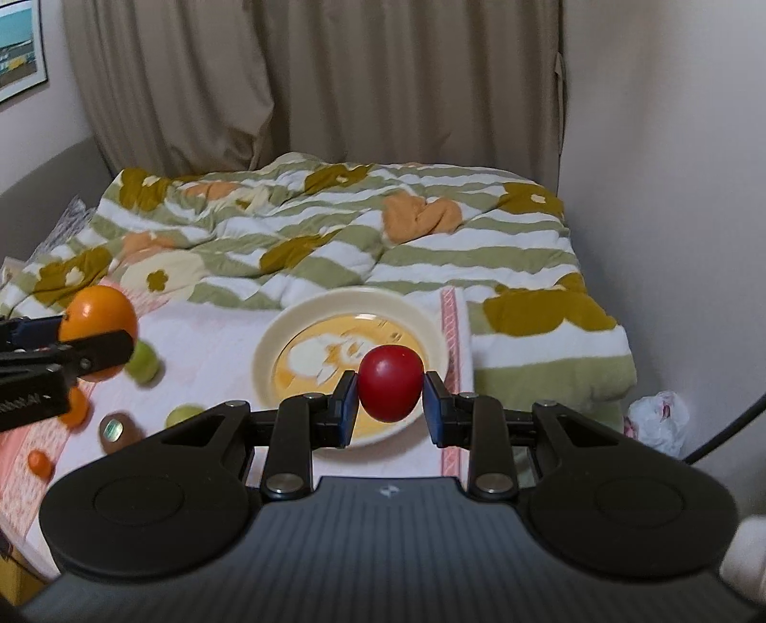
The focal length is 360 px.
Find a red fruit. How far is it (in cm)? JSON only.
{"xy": [390, 383], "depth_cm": 13.4}
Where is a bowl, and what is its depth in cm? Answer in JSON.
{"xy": [433, 330], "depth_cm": 36.6}
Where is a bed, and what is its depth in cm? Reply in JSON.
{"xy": [526, 268], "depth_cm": 76.4}
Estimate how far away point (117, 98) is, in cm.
112.6
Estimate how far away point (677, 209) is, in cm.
53.9
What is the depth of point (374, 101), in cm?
126.2
